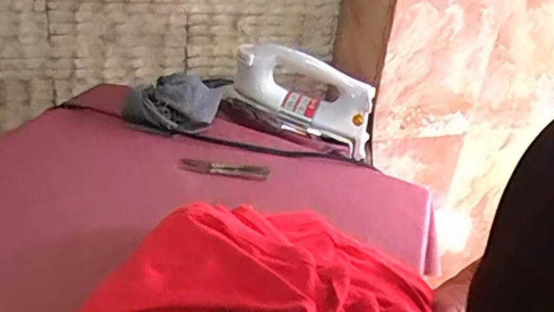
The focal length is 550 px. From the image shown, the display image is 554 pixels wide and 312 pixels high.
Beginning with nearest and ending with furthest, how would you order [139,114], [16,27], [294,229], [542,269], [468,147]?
[542,269] → [294,229] → [139,114] → [16,27] → [468,147]

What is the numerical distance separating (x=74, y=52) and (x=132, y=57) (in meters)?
0.09

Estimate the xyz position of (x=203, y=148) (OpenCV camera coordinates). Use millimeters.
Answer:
(-88, -9, 650)

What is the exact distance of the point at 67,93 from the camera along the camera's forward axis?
0.84 metres

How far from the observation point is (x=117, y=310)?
363 millimetres

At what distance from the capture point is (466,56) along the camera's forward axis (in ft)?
2.91

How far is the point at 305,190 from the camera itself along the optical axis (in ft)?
2.08

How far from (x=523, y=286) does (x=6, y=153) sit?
483 millimetres

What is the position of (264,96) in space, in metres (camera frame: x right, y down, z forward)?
(-0.018, -0.084, 0.774)

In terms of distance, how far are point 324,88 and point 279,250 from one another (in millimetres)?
633

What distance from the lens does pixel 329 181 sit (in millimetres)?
654

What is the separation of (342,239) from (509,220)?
220 millimetres

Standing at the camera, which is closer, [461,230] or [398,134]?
[398,134]

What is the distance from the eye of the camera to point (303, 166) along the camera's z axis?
0.67 meters

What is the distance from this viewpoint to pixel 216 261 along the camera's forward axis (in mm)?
411

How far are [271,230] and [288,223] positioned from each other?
0.03 m

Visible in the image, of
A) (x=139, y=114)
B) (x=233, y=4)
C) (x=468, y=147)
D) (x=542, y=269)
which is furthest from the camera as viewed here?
(x=468, y=147)

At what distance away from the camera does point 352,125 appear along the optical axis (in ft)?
2.43

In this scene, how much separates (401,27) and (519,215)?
1.881ft

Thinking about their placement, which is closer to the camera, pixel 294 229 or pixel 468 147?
pixel 294 229

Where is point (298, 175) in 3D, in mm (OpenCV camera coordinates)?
(26, 23, 651)

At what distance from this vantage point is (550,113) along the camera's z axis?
102.0 centimetres

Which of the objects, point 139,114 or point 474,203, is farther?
point 474,203
